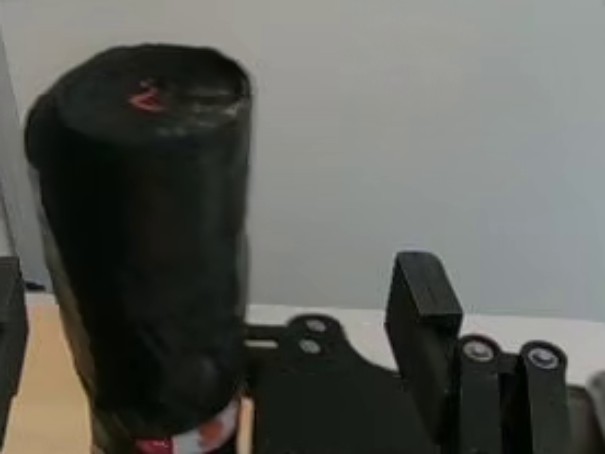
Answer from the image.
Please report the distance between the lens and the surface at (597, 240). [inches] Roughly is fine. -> It's 30 inches away.
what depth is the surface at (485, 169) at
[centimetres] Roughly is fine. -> That's 75 centimetres.
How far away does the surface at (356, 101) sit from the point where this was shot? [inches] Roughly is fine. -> 29 inches from the camera.
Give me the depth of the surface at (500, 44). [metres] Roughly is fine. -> I'd estimate 0.70 metres.
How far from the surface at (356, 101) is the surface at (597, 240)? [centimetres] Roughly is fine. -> ~24 centimetres
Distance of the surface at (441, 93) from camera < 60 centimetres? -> no
